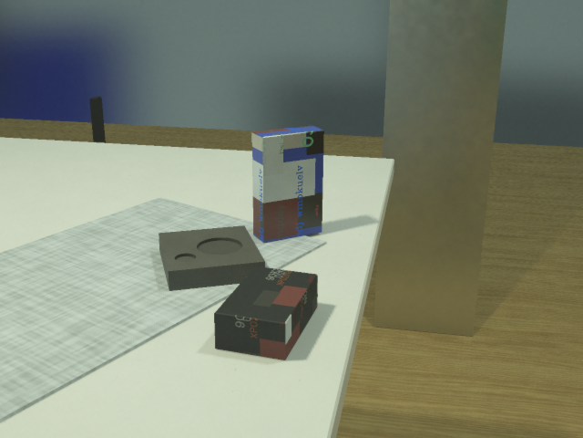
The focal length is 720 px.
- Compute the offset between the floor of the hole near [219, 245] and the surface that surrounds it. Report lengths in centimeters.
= 0.3
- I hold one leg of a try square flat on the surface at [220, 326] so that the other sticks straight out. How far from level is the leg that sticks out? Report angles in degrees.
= 0
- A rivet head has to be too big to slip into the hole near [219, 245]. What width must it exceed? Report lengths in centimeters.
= 4.5
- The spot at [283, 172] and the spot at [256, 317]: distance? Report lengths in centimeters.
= 24.1
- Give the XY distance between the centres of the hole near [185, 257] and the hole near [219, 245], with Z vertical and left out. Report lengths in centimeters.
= 4.2
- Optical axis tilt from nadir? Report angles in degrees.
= 70
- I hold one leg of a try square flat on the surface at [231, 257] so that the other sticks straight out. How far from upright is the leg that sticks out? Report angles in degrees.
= 5
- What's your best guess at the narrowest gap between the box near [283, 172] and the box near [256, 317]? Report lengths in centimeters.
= 12.7
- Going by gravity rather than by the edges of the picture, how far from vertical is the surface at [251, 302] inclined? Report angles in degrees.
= 90
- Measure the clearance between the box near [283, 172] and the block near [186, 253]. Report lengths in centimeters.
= 1.8
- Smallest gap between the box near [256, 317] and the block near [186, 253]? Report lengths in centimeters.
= 2.9
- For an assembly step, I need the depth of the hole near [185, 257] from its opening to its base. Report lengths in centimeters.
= 0.3
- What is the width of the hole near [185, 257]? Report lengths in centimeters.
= 2.0
